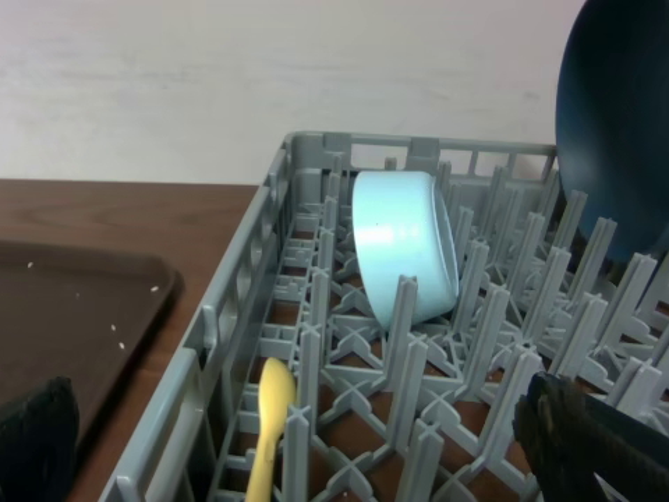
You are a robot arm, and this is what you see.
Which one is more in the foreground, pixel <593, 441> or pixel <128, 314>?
pixel <593, 441>
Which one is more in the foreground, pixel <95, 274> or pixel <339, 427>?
pixel <339, 427>
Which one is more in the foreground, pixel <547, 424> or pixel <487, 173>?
pixel <547, 424>
